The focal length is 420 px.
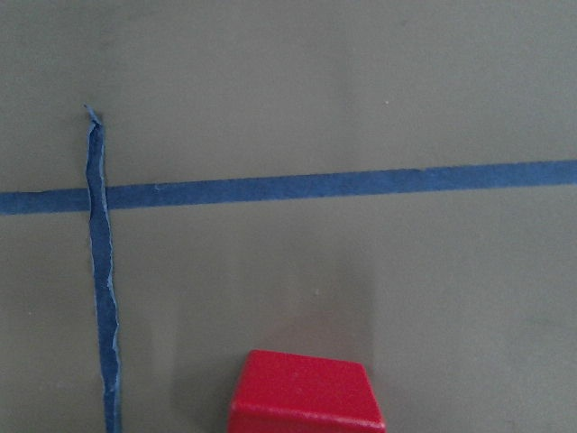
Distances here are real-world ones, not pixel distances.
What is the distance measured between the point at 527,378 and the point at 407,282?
6.6 centimetres

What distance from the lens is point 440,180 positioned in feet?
0.57

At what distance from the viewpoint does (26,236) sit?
0.598ft

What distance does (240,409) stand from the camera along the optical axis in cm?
13.1

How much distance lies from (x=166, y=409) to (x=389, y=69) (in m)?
0.17

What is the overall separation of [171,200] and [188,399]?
87mm

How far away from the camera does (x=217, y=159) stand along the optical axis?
178mm

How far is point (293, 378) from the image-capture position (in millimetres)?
155

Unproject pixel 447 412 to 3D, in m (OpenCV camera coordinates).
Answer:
(0.068, 0.083, 0.180)

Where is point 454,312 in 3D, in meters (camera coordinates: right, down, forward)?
(0.070, 0.040, 0.178)

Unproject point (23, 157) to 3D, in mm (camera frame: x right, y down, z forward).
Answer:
(-114, -27, 181)

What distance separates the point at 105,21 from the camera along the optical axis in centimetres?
17.6

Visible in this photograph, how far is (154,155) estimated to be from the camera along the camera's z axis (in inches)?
7.03

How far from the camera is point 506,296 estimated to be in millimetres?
177

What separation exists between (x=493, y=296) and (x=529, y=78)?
92mm

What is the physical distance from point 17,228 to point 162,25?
108 mm

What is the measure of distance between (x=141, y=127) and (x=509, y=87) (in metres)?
0.15

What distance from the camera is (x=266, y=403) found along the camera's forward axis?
0.440 ft
